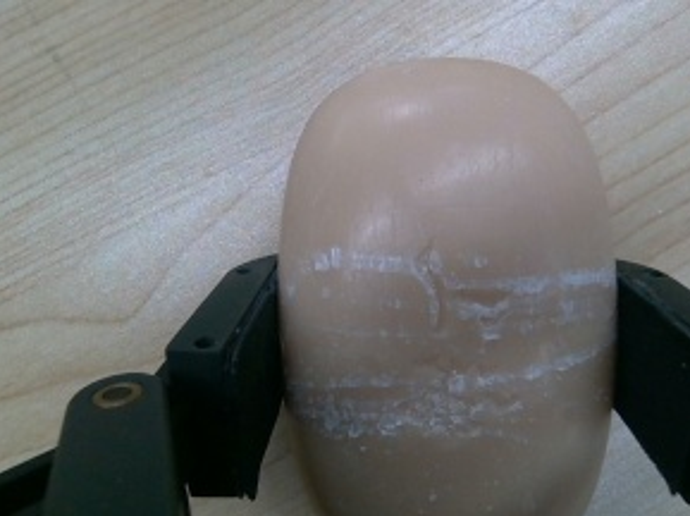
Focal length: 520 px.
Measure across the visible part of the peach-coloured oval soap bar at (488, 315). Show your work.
Physical size ≈ 4.9 cm
Edges: (282, 315), (612, 315)
Size in pixels = 612 - 282 = 330 px
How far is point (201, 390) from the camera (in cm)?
6.9
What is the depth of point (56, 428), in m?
0.109
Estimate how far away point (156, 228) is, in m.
0.105
